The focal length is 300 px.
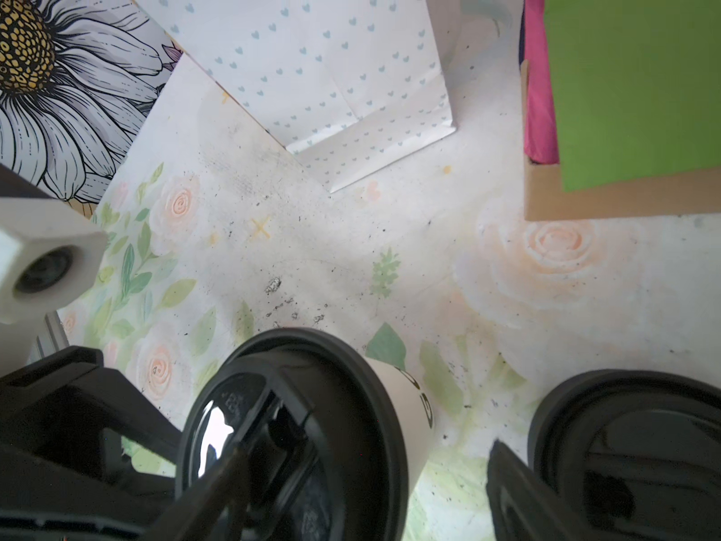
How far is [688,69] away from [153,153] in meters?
0.515

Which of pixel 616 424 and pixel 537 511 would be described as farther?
pixel 616 424

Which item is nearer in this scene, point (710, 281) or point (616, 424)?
point (616, 424)

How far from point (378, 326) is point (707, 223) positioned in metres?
0.187

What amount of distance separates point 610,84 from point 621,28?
0.103ft

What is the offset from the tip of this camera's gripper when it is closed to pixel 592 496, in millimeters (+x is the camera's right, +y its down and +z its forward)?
(84, 23, 14)

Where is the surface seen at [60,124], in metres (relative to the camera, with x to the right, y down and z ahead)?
(-0.413, -0.188, 0.442)

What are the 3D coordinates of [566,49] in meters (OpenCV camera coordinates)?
(0.103, -0.102, 0.153)

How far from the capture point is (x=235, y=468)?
3.21 inches

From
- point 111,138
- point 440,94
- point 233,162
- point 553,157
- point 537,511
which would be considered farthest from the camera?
point 111,138

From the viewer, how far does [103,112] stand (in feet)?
1.534

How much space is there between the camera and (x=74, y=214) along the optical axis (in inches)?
4.31

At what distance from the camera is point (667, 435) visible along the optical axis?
104 mm

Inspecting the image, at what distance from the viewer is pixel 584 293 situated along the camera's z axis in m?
0.166

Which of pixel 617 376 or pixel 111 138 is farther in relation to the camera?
pixel 111 138

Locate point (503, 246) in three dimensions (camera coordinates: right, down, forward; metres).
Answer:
(0.092, -0.014, 0.192)

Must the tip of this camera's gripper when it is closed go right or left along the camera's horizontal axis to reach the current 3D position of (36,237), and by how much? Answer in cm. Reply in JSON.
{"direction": "left", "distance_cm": 9.5}

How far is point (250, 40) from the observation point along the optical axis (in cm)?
15.3

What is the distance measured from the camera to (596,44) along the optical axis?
0.480 feet

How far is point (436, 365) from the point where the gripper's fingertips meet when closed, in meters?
0.112

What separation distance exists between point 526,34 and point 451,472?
23.7cm

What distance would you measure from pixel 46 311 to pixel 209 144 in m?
0.311

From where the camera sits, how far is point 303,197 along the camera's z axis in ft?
0.925

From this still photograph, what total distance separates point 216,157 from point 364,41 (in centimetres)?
26.1

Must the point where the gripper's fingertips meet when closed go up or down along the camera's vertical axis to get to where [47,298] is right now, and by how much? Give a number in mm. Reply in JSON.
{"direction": "up", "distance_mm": 46}

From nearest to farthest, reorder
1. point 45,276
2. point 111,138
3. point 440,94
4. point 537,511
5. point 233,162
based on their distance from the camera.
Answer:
point 537,511 < point 45,276 < point 440,94 < point 233,162 < point 111,138

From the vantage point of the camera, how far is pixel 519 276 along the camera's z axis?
0.603 ft
